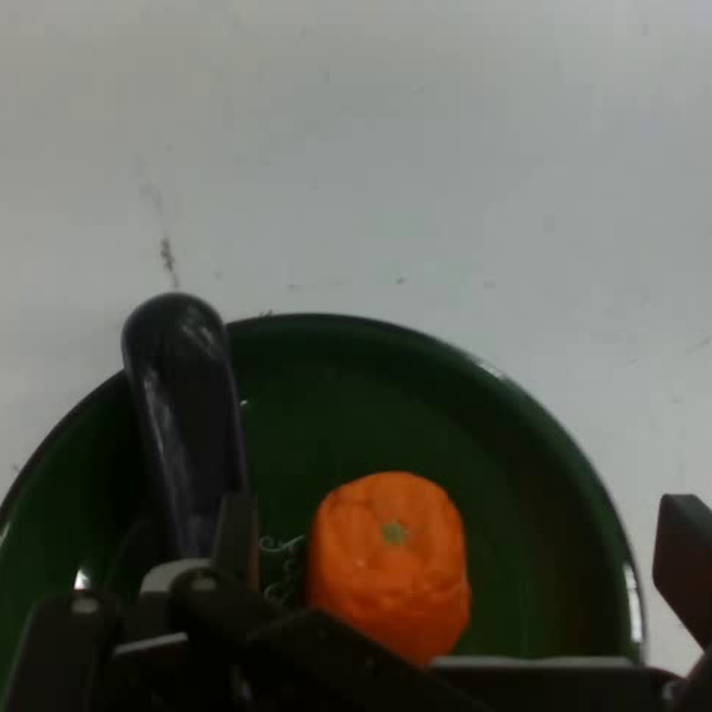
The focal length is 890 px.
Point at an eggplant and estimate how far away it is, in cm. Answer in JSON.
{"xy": [184, 416], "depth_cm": 30.8}
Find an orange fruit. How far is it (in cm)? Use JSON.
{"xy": [392, 561], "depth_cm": 28.3}
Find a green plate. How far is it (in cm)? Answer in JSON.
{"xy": [528, 444], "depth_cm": 32.7}
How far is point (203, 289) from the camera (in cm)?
40.6
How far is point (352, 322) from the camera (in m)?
0.354
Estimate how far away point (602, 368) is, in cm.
37.3
